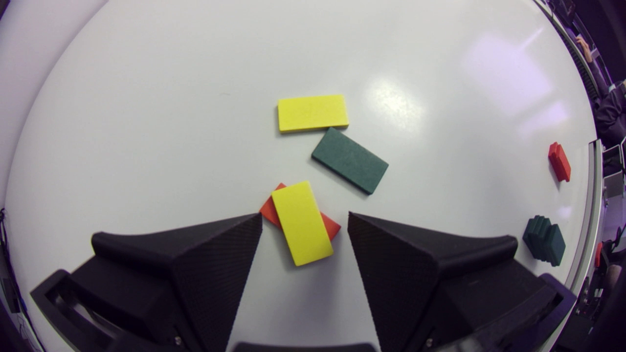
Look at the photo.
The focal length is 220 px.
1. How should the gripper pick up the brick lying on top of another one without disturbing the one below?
Close the jaws gently on the sides of the top brick only, then lift straight up.
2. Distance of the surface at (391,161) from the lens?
About 0.130m
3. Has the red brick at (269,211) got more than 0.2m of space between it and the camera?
No
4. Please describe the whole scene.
A black two-jaw gripper is over a white tabletop with small coloured bricks on it. Between the jaws, a yellow brick lies across a red one, with a dark green brick and another yellow brick just beyond. More red and dark green pieces sit near the right edge of the table.
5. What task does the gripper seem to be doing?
It seems to be stacking or sorting small coloured bricks.
